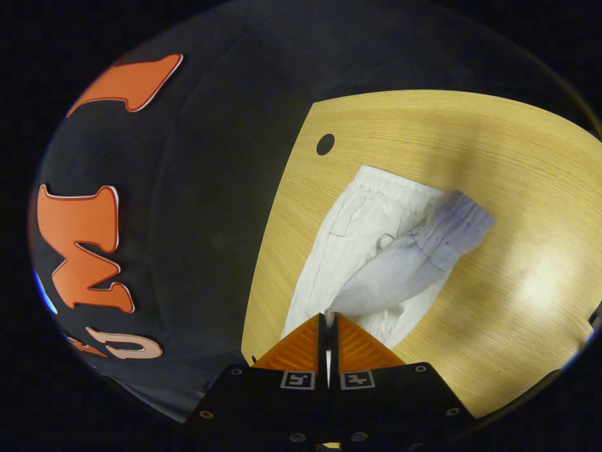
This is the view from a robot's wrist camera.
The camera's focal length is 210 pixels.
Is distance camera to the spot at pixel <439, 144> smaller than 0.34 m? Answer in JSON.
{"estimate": true}
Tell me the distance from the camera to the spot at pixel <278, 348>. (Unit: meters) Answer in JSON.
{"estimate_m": 0.090}
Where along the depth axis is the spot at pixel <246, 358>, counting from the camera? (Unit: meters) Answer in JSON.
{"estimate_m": 0.659}
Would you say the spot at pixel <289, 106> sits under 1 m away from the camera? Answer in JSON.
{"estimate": true}
